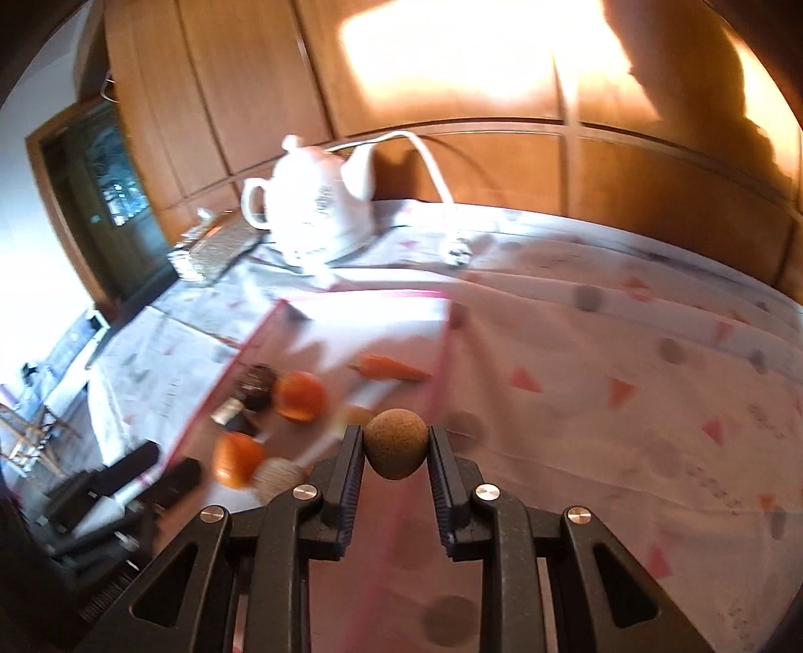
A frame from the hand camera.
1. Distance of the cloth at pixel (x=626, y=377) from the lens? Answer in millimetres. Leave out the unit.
198
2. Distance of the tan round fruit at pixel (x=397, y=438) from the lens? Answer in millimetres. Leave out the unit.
109
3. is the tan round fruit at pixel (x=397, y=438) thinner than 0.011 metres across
nope
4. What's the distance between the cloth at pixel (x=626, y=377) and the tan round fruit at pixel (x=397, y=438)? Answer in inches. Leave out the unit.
8.1
